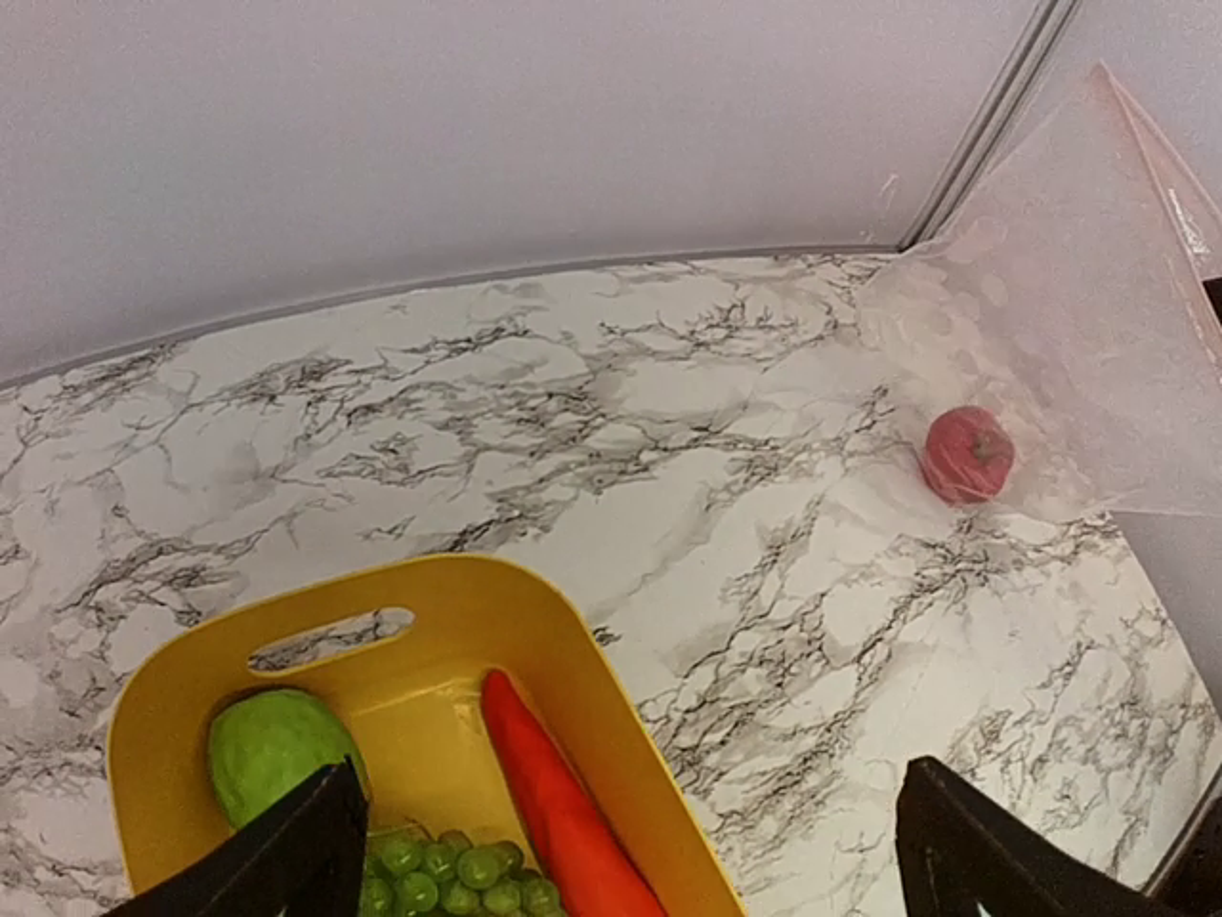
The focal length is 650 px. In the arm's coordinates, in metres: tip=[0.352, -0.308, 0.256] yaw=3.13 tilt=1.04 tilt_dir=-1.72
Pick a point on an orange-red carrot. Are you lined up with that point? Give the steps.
Orange-red carrot: at (579, 851)
Going straight down, the gripper lands at: (522, 837)
Offset right in the image ≈ 0.025 m
Offset up in the image ≈ -0.007 m
Image right, in the arm's axes = (cos(yaw), sin(yaw)) = (cos(3.13), sin(3.13)) = (-1.000, 0.012)
Image up, in the arm's axes = (-sin(yaw), cos(yaw)) = (-0.012, -1.000)
Move = offset right · image right + offset up · image up = 0.025 · (-1.000, 0.012) + (-0.007) · (-0.012, -1.000) = (-0.025, 0.007) m
New position = tip + move = (0.352, -0.308) + (-0.025, 0.007) = (0.327, -0.301) m
Distance to move = √((-0.025)² + 0.007²) = 0.026 m
Lined up (within 0.02 m)? 0.026 ≥ 0.02, so no
